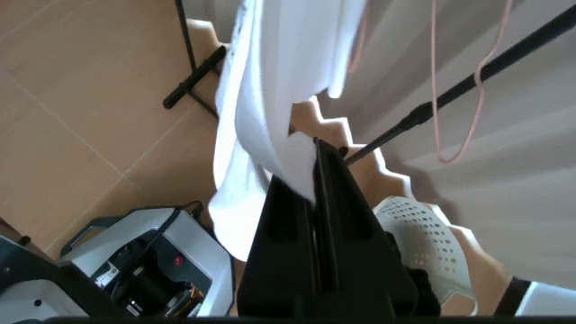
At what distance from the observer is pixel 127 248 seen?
3.216 feet

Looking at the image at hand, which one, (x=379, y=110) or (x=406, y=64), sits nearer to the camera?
(x=406, y=64)

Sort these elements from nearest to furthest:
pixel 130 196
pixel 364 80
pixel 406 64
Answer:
pixel 406 64 → pixel 364 80 → pixel 130 196

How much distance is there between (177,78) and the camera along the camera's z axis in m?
1.37

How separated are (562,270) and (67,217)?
192.0 centimetres

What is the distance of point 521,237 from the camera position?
1.07 metres

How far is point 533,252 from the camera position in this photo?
1.10m

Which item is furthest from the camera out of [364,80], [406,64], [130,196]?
[130,196]

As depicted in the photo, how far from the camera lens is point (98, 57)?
4.403 ft

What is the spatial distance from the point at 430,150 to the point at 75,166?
142.4 cm

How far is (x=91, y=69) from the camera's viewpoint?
132.4 cm

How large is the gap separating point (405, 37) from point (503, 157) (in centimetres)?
45.3

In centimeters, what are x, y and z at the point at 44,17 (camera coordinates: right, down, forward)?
(-113.1, -67.7, 134.6)

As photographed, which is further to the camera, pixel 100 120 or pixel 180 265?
pixel 100 120

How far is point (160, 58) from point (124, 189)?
640mm

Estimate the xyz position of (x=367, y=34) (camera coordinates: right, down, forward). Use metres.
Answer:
(0.227, -0.357, 0.811)

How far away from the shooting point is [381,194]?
1380 mm

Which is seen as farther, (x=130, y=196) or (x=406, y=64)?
(x=130, y=196)

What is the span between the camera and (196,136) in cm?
132.1

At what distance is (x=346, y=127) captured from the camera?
140.6cm

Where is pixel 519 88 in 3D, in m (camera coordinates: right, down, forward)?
(0.529, -0.167, 0.653)

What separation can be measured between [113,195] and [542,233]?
161.3 centimetres

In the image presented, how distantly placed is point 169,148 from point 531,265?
5.271ft
